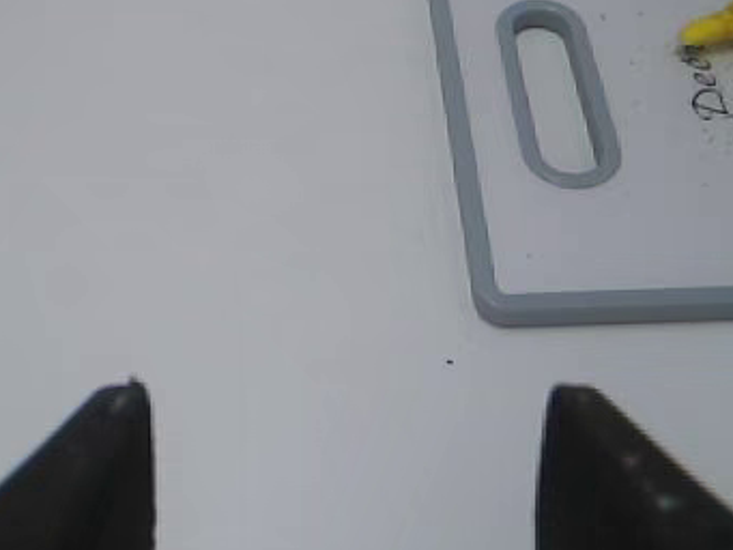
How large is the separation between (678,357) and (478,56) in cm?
16.0

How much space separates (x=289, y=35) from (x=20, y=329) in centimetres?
18.4

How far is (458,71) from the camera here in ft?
1.511

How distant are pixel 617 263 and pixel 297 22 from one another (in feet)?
0.617

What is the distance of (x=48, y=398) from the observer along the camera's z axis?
0.373m

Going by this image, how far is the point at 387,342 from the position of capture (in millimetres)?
389

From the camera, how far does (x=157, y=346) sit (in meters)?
0.386

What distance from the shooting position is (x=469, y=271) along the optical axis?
40.3 cm

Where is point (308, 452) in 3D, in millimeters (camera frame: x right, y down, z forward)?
(-20, 60, 364)

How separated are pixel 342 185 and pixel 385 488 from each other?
0.130m

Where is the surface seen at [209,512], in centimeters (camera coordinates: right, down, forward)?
(-5.1, 7.7, 35.2)

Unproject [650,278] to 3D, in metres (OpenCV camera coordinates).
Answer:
(0.106, 0.001, 0.400)

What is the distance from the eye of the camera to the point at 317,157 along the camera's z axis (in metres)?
0.438

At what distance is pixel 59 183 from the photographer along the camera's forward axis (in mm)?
428

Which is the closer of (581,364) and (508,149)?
(581,364)

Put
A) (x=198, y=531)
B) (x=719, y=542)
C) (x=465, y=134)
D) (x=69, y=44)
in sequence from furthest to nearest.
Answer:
(x=69, y=44) > (x=465, y=134) > (x=198, y=531) > (x=719, y=542)

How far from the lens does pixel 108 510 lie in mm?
100

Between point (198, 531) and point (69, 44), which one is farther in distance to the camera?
point (69, 44)

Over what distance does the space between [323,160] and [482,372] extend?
115 millimetres

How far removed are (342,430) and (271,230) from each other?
9.0cm

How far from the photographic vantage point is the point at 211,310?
0.395 meters

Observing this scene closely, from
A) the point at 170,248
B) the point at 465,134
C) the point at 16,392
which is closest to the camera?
the point at 16,392

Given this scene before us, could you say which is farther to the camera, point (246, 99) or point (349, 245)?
point (246, 99)
